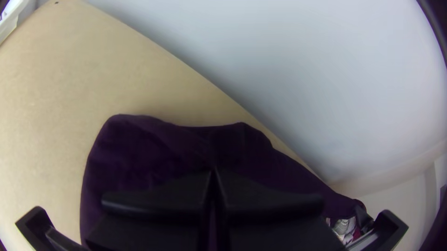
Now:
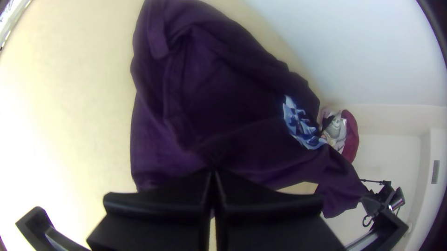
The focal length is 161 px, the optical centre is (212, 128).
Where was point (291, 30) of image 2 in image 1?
[306, 133]
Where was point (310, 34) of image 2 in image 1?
[327, 134]
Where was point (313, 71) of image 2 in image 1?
[322, 164]
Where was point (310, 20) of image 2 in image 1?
[332, 120]
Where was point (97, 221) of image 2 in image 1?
out of view
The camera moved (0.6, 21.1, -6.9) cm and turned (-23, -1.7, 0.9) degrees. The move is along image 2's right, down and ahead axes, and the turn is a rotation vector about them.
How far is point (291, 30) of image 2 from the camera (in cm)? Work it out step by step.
In image 1: (306, 133)
Lens distortion: too large to triangulate
Depth ~ 47.4 cm
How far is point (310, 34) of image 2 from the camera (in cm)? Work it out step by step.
In image 1: (327, 134)
Lens distortion: too large to triangulate
Depth ~ 45.2 cm
